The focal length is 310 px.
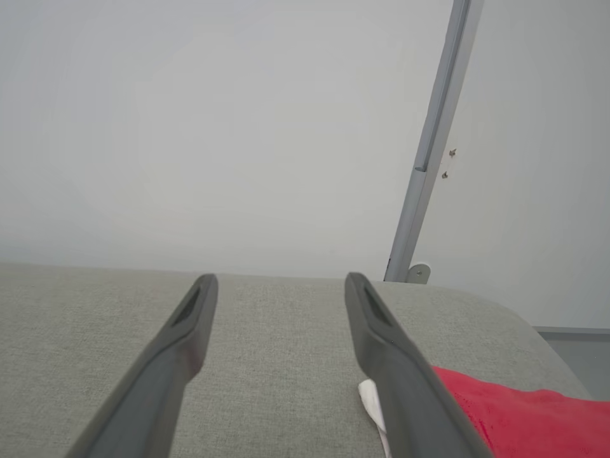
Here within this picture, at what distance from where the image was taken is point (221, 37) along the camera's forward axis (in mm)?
412

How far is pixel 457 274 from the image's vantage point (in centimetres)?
68.0

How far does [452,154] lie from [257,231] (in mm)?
357

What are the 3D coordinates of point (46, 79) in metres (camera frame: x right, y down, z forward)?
(-0.356, -0.208, 0.408)

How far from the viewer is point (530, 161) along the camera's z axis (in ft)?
1.92

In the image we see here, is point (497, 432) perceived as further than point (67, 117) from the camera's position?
No

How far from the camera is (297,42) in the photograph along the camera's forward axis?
0.42 m

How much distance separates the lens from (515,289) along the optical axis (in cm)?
71.2

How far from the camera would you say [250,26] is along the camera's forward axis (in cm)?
41.0

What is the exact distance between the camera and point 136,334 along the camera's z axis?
10.73 inches

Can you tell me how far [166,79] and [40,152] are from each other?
0.23 metres

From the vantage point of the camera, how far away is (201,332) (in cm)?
8.2

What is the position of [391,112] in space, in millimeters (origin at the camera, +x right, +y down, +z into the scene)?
(121, -165, 472)

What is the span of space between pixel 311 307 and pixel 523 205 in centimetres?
50.3

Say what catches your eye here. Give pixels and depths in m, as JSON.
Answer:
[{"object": "slim grey metal post", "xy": [427, 159], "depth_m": 0.547}]

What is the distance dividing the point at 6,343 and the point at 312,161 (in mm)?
426

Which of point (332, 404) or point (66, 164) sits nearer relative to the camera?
point (332, 404)
